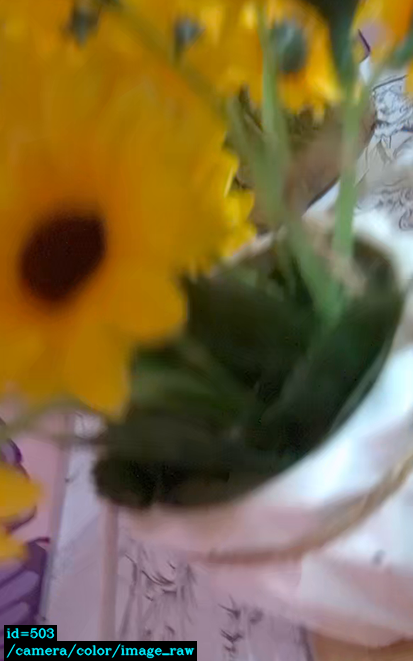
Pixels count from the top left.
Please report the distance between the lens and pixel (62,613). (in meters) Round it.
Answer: 0.23 m.
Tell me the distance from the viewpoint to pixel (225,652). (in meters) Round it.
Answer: 0.15 m.
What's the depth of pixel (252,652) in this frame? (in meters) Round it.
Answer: 0.15 m.
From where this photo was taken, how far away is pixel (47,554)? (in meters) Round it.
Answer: 0.27 m.
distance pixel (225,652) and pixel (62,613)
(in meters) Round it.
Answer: 0.11 m.
